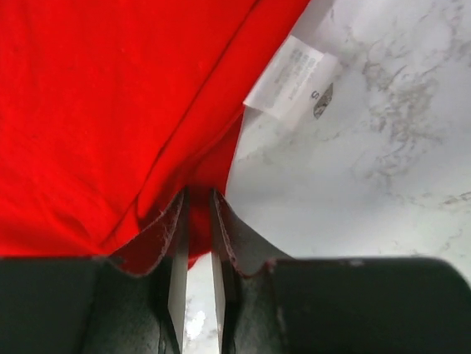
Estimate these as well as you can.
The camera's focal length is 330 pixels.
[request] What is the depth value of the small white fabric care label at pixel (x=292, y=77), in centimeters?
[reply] Looks like 12.2 cm.
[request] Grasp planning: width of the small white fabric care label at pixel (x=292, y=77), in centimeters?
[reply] Probably around 2.4 cm.
